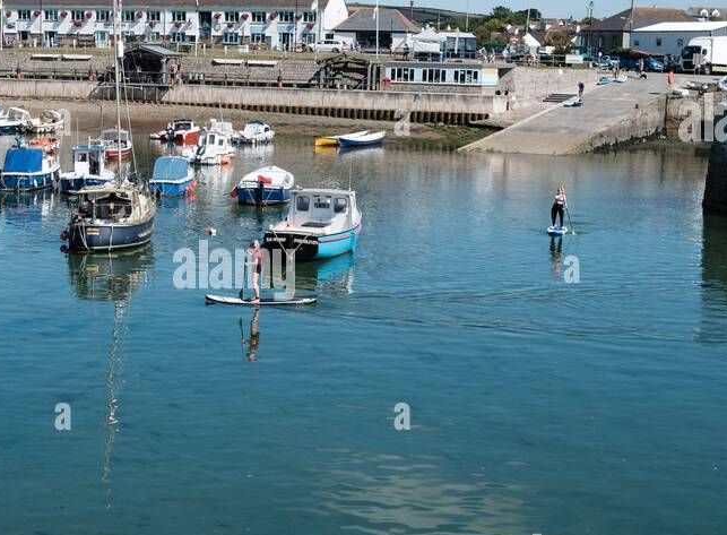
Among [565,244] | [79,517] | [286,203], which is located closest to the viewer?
[79,517]

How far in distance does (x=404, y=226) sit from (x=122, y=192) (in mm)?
15182

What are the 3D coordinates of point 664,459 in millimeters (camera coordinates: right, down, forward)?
(6359, 4103, 26677)

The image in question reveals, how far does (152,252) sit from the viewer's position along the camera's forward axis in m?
49.7

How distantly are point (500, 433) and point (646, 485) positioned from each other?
384 centimetres

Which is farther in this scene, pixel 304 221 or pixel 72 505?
pixel 304 221

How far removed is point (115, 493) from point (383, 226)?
120 feet

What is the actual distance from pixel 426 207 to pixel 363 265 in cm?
1838

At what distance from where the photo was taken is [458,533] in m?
22.2

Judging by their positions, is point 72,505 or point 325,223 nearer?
point 72,505

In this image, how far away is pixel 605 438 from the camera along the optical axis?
2789 cm

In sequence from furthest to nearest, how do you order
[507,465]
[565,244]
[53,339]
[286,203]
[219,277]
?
[286,203], [565,244], [219,277], [53,339], [507,465]

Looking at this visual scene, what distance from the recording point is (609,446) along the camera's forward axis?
1077 inches

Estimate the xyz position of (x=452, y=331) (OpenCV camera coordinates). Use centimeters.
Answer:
(269, 197, 3763)

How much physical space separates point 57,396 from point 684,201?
2001 inches

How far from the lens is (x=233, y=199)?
67173 mm

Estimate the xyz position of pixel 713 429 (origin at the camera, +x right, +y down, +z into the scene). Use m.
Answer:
(8.02, 3.74, 29.03)

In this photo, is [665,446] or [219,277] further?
[219,277]

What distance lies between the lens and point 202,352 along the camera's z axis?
33.9m

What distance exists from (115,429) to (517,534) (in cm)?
956

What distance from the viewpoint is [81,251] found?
156ft

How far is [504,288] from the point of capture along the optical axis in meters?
44.5

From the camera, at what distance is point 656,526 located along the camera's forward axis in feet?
75.7
